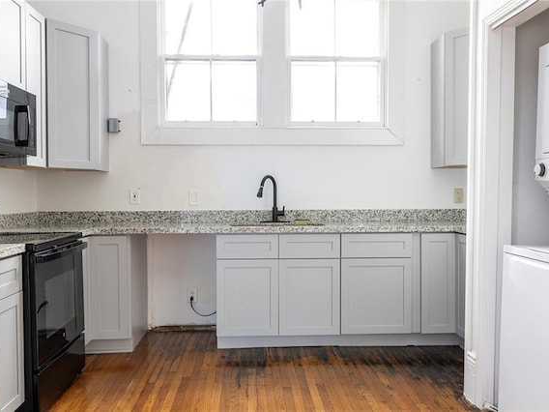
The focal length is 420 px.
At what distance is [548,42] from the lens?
82.8 inches

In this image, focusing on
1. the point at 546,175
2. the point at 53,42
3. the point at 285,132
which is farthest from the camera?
the point at 285,132

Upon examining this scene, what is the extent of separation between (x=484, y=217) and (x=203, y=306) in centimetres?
220

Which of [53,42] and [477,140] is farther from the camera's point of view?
[53,42]

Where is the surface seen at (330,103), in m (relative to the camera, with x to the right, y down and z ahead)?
(0.46, -0.84, 3.48)

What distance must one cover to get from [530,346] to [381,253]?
1210 millimetres

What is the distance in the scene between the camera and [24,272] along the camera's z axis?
202 centimetres

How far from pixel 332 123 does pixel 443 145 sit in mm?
860

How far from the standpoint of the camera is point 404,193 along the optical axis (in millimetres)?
3425

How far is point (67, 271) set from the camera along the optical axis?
7.80 feet

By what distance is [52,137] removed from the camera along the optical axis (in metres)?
2.83

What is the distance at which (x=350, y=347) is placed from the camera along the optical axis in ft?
9.71

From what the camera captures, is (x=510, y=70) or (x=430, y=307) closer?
(x=510, y=70)

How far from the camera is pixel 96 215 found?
3.30 meters

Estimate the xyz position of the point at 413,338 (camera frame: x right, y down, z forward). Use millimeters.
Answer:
(984, 943, 3011)

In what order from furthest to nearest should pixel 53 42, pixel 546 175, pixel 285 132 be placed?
pixel 285 132 → pixel 53 42 → pixel 546 175

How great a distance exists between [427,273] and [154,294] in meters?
2.08

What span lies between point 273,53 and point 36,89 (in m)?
1.70

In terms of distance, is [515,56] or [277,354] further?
[277,354]

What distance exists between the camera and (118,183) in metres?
3.32

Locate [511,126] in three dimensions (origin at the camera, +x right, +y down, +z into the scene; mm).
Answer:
(1165, -392, 2088)

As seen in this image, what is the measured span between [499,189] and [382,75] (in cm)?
169

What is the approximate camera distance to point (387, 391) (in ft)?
7.59
